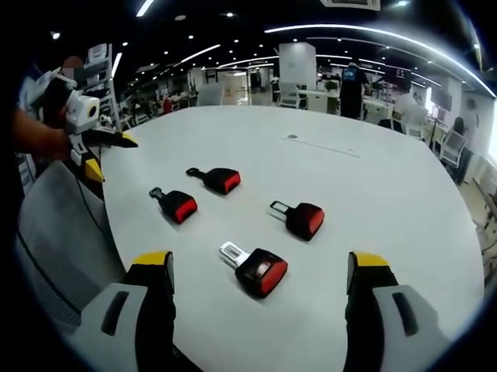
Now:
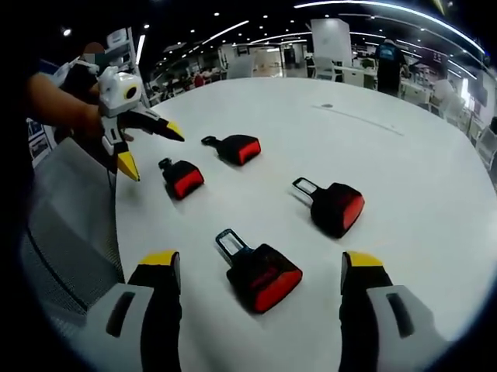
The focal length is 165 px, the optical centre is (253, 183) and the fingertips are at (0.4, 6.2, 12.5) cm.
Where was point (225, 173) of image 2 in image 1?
[213, 200]
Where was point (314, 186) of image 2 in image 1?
[286, 206]
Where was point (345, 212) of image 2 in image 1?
[310, 222]
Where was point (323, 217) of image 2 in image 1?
[295, 227]
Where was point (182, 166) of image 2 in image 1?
[177, 195]
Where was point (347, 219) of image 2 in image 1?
[312, 227]
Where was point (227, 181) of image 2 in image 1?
[216, 207]
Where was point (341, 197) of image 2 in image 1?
[306, 212]
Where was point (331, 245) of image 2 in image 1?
[303, 246]
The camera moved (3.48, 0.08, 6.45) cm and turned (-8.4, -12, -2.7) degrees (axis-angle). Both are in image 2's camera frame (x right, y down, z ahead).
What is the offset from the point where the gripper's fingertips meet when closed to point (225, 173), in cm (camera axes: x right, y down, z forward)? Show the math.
In image 1: (213, 200)
Lens distortion: small
With the camera's turn undone = (213, 200) rotated by (8.4, 12, 2.7) degrees = (248, 174)
Disparity in x = 248 - 225 = 23 px
Pixels from centre = 248 - 253 = -5 px
Depth = (focal length * move right - pixels from centre * move ahead) / disparity = (165 * 3.48 - (-5) * 6.45) / 23 = (574.2 - (-32.25)) / 23 = 606.45 / 23 = 26.4 cm
Right of the camera: about -4.6 cm
Down from the camera: about -1.7 cm
From the fingertips = (right, down, depth) - fingertips = (-4.6, -1.7, 26.4) - (0.4, 6.2, 12.5) = (-5.0, -7.9, 13.9) cm
Would the fingertips close on that exact spot? no
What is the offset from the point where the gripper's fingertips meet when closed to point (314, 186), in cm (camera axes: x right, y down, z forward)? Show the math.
In image 1: (286, 206)
Lens distortion: small
With the camera's turn undone = (286, 206) rotated by (8.4, 12, 2.7) degrees = (323, 185)
Disparity in x = 323 - 314 = 9 px, too small to triangulate
Depth: about 20.1 cm
Right of the camera: about 7.7 cm
Down from the camera: about 0.4 cm
From the fingertips = (right, down, depth) - fingertips = (7.7, 0.4, 20.1) - (0.4, 6.2, 12.5) = (7.3, -5.8, 7.6) cm
Would the fingertips close on that exact spot? no
